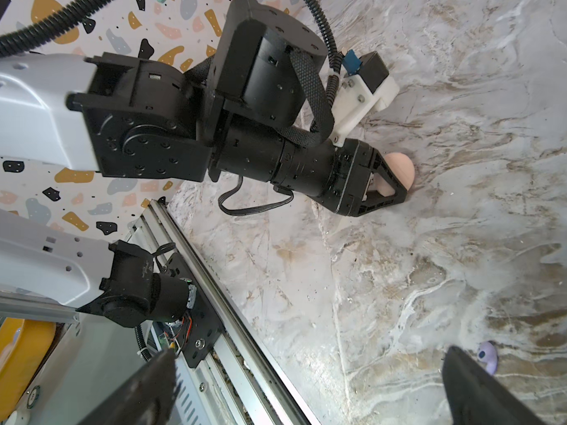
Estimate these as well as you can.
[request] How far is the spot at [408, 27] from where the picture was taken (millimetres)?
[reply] About 421 mm.
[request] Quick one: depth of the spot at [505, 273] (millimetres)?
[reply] About 236 mm.
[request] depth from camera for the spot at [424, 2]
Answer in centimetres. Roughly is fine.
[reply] About 42 cm.
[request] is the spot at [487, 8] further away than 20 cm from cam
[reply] Yes.
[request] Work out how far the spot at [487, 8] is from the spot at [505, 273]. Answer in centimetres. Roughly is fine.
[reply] About 34 cm.
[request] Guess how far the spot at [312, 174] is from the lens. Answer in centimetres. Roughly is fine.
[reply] About 26 cm.
